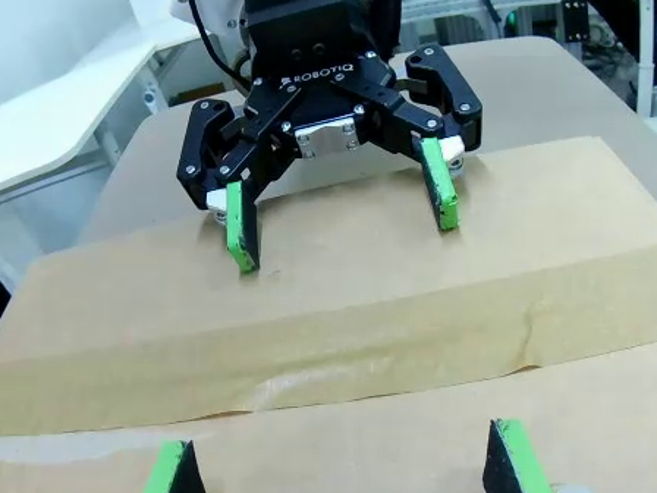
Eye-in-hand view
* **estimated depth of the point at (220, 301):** 23 cm
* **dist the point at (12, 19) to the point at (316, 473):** 208 cm
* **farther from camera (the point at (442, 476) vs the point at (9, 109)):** the point at (9, 109)
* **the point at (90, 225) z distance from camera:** 53 cm
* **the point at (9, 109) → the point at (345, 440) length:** 131 cm
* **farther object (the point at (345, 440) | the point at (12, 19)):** the point at (12, 19)
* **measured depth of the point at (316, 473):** 16 cm
